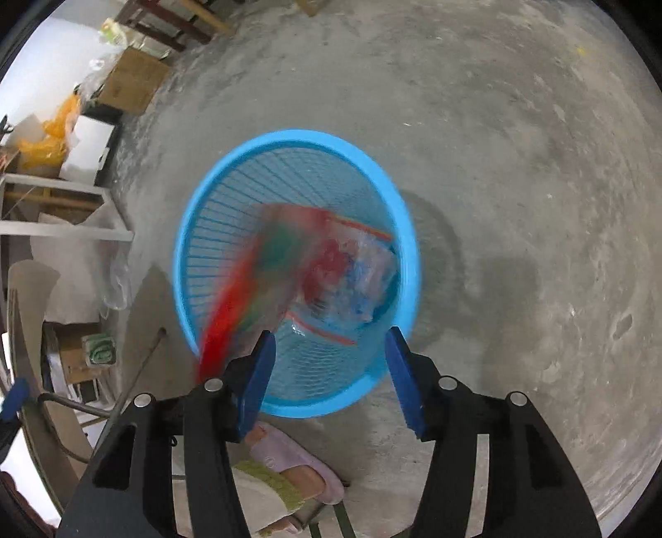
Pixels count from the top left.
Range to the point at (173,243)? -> It's 582mm away.
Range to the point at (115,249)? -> It's 756mm away.
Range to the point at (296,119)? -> It's 426mm away.
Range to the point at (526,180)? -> It's 270mm away.
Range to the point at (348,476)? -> It's 391mm away.
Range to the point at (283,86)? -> It's 443mm away.
